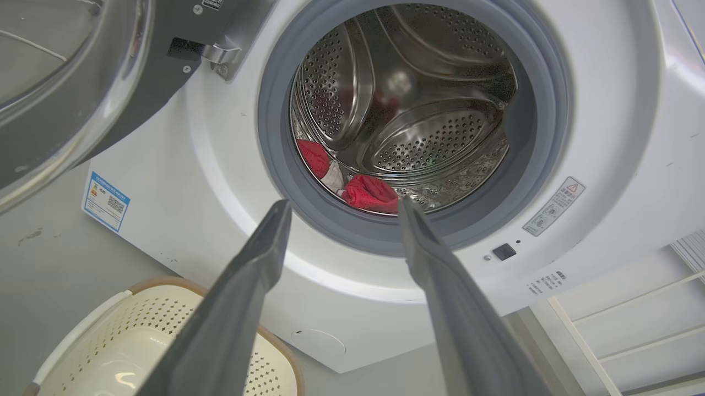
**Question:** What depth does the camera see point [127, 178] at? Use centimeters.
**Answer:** Approximately 39.3 cm.

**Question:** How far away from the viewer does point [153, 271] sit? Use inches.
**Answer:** Approximately 19.4 in.

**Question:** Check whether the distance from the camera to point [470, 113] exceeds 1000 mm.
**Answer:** No.

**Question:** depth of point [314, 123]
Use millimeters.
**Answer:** Approximately 732 mm.

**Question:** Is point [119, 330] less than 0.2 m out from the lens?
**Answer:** No.

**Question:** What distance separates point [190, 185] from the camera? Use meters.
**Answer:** Approximately 0.376 m.

